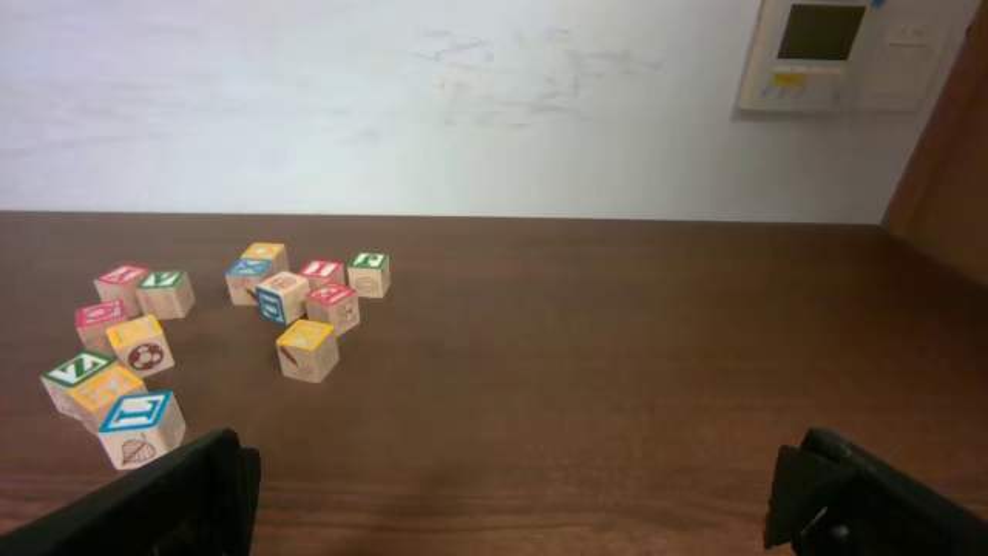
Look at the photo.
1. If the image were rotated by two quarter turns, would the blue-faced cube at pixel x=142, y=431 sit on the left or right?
Right
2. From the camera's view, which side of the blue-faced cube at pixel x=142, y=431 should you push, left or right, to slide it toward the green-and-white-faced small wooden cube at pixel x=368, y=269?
Left
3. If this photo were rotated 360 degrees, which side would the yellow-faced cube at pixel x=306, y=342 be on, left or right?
Left
